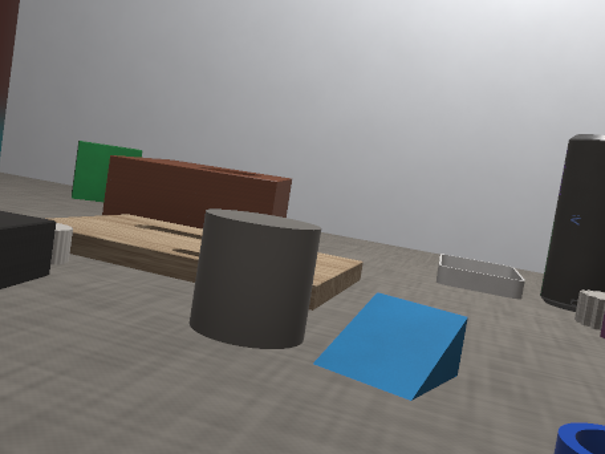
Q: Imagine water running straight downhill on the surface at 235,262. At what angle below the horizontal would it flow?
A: ~90 deg
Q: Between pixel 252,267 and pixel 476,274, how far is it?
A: ~30 cm
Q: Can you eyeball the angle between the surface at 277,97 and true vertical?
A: ~0 deg
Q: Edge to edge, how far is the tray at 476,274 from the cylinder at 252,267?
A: ~24 cm
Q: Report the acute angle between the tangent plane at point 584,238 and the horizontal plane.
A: ~90 deg
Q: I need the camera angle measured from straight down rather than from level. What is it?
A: ~85 deg
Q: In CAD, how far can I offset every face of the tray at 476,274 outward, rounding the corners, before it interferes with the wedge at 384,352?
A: ~24 cm
